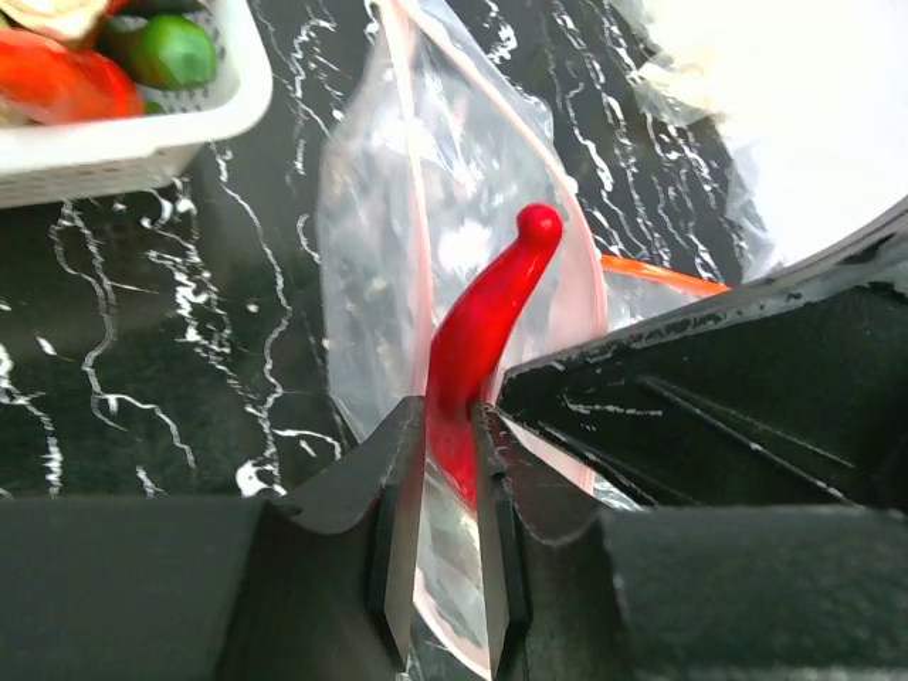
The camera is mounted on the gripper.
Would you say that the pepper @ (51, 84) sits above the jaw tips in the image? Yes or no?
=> Yes.
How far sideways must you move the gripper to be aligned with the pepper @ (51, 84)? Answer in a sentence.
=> It's 5.4 inches to the left.
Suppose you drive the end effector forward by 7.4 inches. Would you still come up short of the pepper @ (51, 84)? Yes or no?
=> No.
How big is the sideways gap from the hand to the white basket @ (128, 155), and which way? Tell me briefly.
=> Something like 5.2 inches to the left.
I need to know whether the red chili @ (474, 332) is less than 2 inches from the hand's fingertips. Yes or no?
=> Yes.
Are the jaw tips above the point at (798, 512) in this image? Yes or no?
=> Yes.
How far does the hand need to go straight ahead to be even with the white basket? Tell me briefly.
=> Roughly 4.7 inches ahead of the tips.
